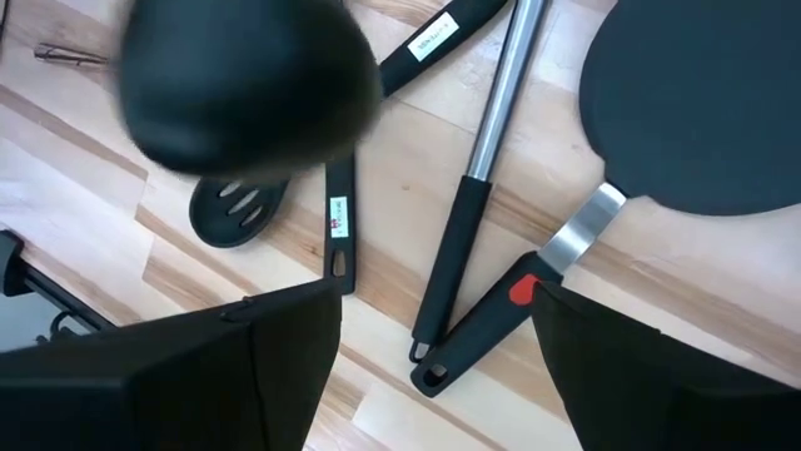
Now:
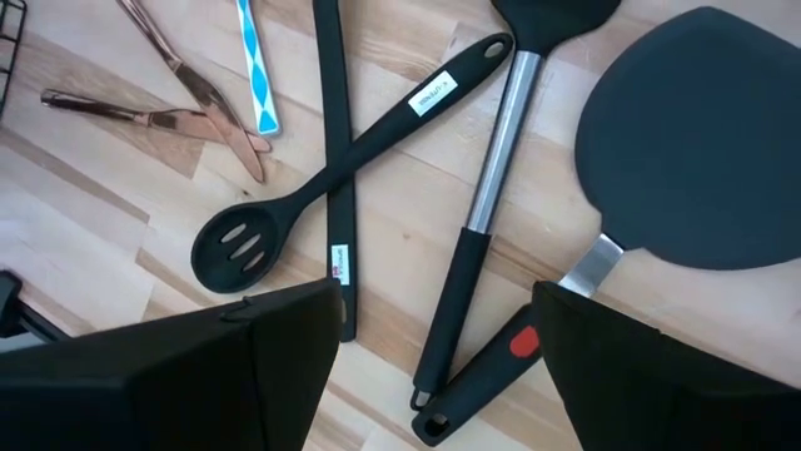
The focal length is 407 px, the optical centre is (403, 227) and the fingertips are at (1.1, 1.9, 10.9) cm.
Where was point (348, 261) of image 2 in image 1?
[347, 213]
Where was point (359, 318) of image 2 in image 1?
[358, 271]
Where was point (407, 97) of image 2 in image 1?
[407, 41]
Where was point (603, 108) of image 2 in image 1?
[609, 47]
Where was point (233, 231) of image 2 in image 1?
[231, 185]
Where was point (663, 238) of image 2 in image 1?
[666, 185]
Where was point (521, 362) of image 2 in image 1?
[519, 311]
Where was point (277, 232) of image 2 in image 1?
[275, 186]
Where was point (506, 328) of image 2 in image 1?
[505, 279]
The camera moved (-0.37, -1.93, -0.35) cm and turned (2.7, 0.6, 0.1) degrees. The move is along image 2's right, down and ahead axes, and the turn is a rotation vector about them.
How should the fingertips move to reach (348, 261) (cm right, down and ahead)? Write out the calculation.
In image 1: (347, 213)
Lens distortion: small
With the camera's turn undone = (347, 213) rotated by (-2.7, -0.6, -0.1) degrees = (343, 232)
Shift in y = 232 − 261 = -29 px
Pixels from centre = 232 − 227 = 5 px
Depth = (focal length × move down − pixels from centre × move ahead) / shift = (407 × (-1.93) − 5 × (-0.35)) / (-29) = (-785.51 − (-1.75)) / (-29) = -783.76 / (-29) = 27.0 cm
Right of the camera = (x − centre x) × depth / focal length = (348 − 403) × 27.0 / 407 = -3.6 cm
Down from the camera = (y − centre y) × depth / focal length = (261 − 227) × 27.0 / 407 = 2.3 cm
Offset = (right, down, depth) − fingertips = (-3.6, 2.3, 27.0) − (1.1, 1.9, 10.9) = (-4.7, 0.4, 16.1) cm
Between the fingers? no
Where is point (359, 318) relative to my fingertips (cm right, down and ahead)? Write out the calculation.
In image 1: (358, 271)
Lens distortion: small
With the camera's turn undone = (358, 271) rotated by (-2.7, -0.6, -0.1) degrees = (353, 291)
Shift in y = 291 − 318 = -27 px
Pixels from centre = 291 − 227 = 64 px
Depth = (focal length × move down − pixels from centre × move ahead) / shift = (407 × (-1.93) − 64 × (-0.35)) / (-27) = (-785.51 − (-22.4)) / (-27) = -763.11 / (-27) = 28.3 cm
Right of the camera = (x − centre x) × depth / focal length = (359 − 403) × 28.3 / 407 = -3.1 cm
Down from the camera = (y − centre y) × depth / focal length = (318 − 227) × 28.3 / 407 = 6.3 cm
Offset = (right, down, depth) − fingertips = (-3.1, 6.3, 28.3) − (1.1, 1.9, 10.9) = (-4.2, 4.4, 17.4) cm
Between the fingers? no
